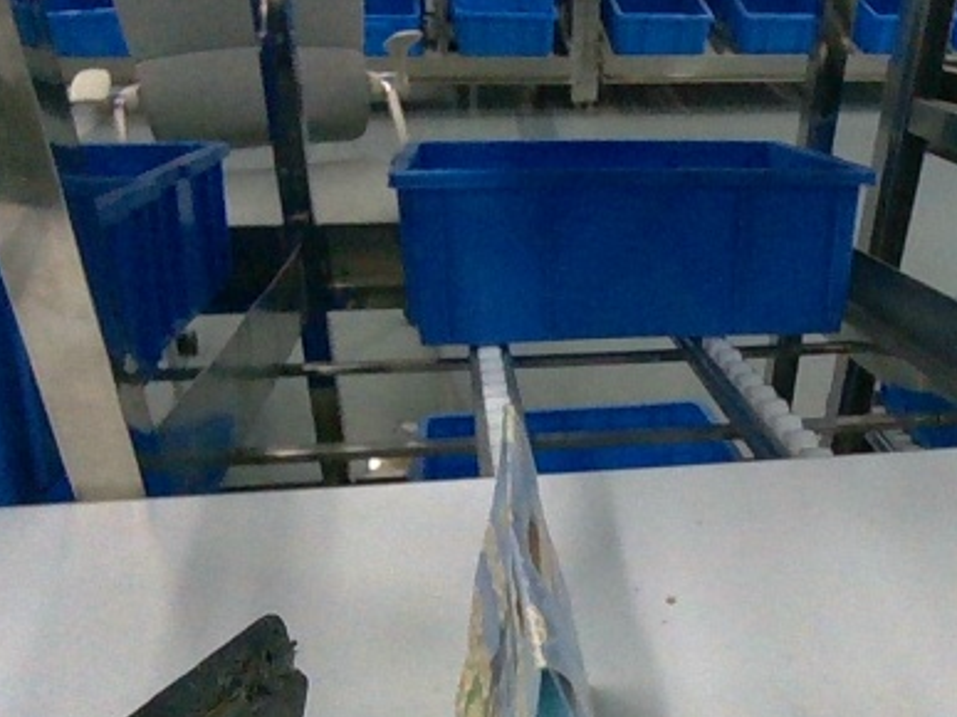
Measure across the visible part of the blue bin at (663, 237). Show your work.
Physical size ≈ 44.1 cm
Edges: (403, 245), (850, 232)
Size in pixels = sqrt((850 - 403)^2 + (245 - 232)^2) = 447 px
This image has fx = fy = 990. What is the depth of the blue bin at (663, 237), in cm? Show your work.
Depth = focal length * physical size / size in pixels = 990 * 44.1 / 447 = 97.7 cm
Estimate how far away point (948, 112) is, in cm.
109.5
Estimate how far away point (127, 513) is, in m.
0.530
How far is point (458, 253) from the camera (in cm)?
94.6
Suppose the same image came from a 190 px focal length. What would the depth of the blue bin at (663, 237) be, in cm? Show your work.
Depth = focal length * physical size / size in pixels = 190 * 44.1 / 447 = 18.7 cm
